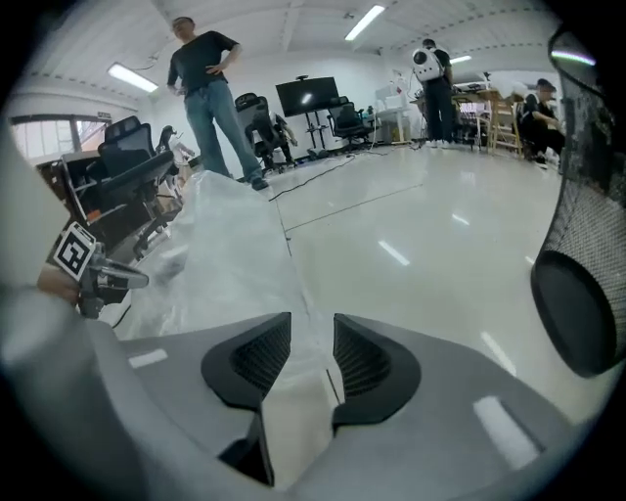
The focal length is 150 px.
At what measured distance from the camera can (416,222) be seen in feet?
0.82

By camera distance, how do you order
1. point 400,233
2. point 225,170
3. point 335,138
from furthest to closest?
point 335,138 → point 225,170 → point 400,233

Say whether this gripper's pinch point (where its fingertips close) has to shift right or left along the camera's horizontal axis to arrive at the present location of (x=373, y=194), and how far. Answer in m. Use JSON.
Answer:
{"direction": "right", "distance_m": 0.190}

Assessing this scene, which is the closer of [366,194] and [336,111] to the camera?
[366,194]

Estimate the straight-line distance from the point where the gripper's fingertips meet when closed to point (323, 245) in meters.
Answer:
0.17

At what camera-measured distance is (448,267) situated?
0.505ft

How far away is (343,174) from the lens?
0.76 meters

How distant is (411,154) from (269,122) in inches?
67.92

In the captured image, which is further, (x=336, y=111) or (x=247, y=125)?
(x=336, y=111)

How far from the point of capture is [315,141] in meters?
2.87

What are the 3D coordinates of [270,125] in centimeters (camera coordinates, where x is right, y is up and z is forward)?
(-54.9, 157.1, 158.1)

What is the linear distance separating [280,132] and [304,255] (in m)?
2.27

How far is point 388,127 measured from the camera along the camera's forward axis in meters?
2.85

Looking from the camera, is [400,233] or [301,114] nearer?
[400,233]

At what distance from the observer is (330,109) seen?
223.3 centimetres

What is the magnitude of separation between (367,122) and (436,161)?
3.17 m

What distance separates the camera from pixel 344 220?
1.061 ft

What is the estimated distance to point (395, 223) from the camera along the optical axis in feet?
0.87

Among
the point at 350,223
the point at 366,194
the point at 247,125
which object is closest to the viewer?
the point at 350,223

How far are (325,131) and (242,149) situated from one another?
2.67 metres

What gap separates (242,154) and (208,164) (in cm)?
29.6

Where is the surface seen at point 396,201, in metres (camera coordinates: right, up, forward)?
(0.216, 0.114, 0.340)

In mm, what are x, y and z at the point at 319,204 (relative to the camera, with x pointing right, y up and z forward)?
(22, 130, 449)

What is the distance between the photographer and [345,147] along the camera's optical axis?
9.635 feet

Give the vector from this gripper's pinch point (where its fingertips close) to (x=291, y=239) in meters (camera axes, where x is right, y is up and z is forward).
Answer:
(-0.037, 0.067, 0.208)

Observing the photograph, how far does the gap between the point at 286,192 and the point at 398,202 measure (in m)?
0.55
